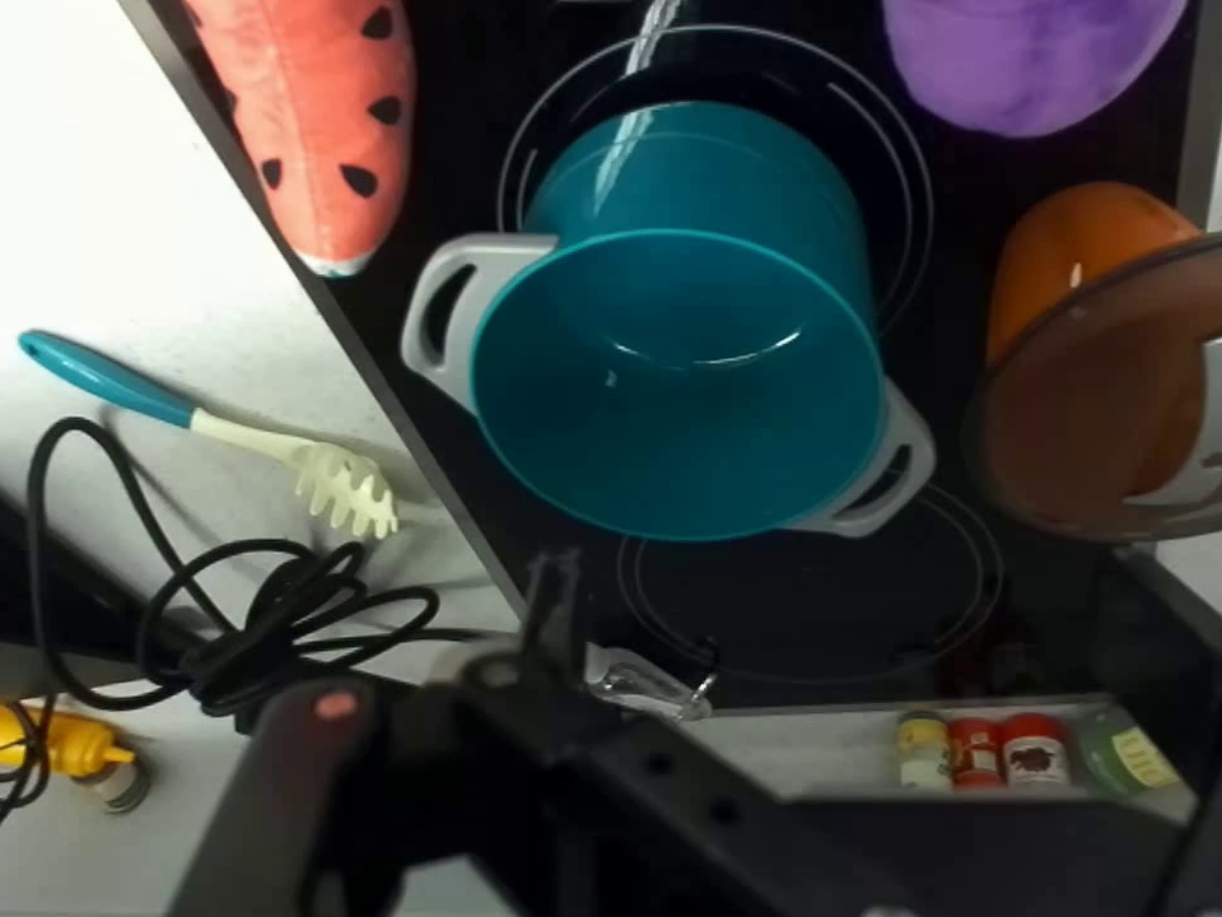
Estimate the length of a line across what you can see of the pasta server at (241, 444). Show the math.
True size ~ 16.4 cm
Opposite edges: (21, 348), (396, 512)
Size in the image = sqrt((396 - 21)**2 + (512 - 348)**2) = 409 px
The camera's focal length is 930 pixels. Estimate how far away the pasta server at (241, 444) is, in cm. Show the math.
Depth = focal length * true size / size in the image = 930 * 16.4 / 409 = 37.3 cm
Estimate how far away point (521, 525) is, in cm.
43.4
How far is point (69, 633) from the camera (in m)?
0.507
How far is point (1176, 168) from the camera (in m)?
0.276
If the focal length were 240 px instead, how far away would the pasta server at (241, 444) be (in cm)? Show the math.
Depth = focal length * true size / size in the image = 240 * 16.4 / 409 = 9.6 cm
